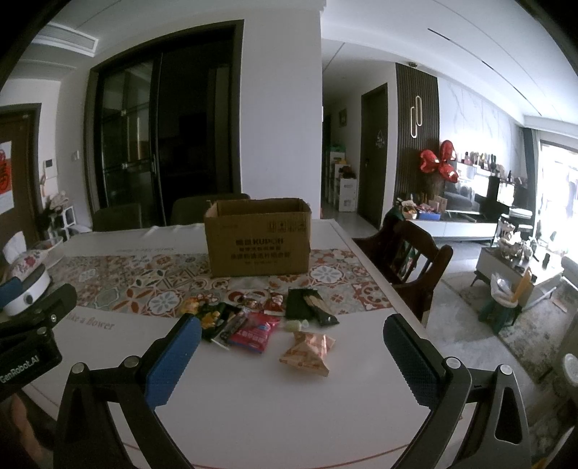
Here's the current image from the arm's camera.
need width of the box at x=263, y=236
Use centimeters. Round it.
About 23 centimetres.
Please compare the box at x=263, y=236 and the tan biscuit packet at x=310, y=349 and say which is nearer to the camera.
The tan biscuit packet.
